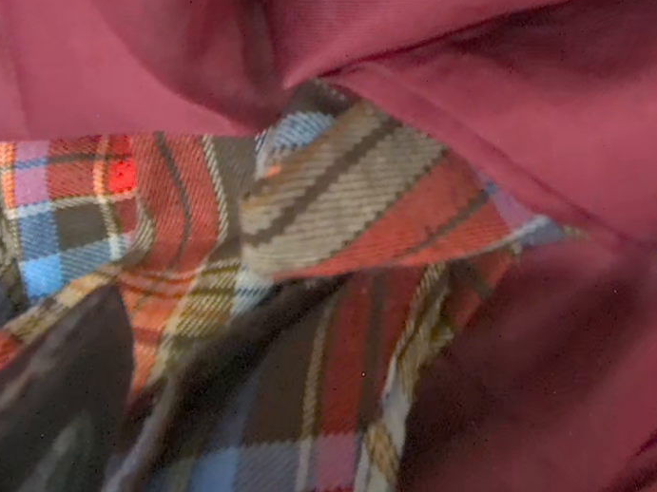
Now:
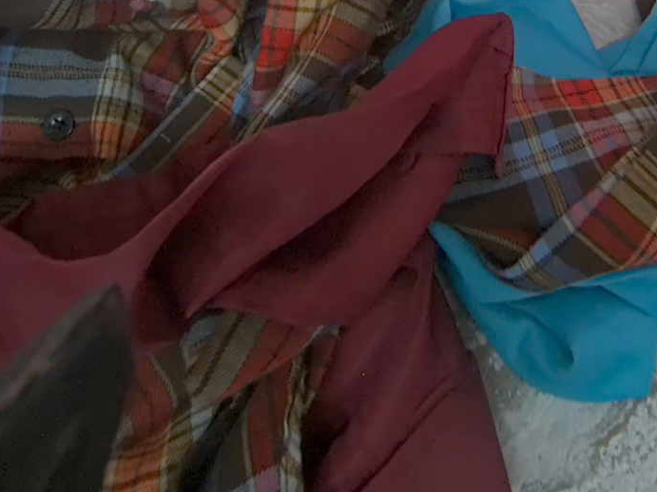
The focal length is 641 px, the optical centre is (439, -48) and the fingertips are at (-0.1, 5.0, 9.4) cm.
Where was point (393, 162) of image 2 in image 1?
out of view
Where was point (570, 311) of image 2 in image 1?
out of view
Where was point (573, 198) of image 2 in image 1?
out of view
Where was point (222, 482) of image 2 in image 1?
[255, 417]
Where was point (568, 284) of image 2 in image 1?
out of view
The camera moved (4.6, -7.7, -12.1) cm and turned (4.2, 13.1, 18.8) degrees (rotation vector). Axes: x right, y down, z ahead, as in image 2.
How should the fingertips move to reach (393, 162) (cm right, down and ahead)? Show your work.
Match in image 1: out of view, so can't triangulate
Estimated depth ≈ 22.9 cm
Right of the camera ≈ -1.7 cm
Down from the camera ≈ 7.1 cm
From the fingertips = (right, down, depth) − fingertips = (-1.7, 7.1, 22.9) − (-0.1, 5.0, 9.4) = (-1.6, 2.1, 13.5) cm
Would closing now pinch that exact spot? no
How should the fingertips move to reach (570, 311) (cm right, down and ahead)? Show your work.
Match in image 1: out of view, so can't triangulate
Estimated depth ≈ 26.3 cm
Right of the camera ≈ 5.4 cm
Down from the camera ≈ 13.8 cm
From the fingertips = (right, down, depth) − fingertips = (5.4, 13.8, 26.3) − (-0.1, 5.0, 9.4) = (5.5, 8.8, 16.9) cm
Would closing now pinch that exact spot? no
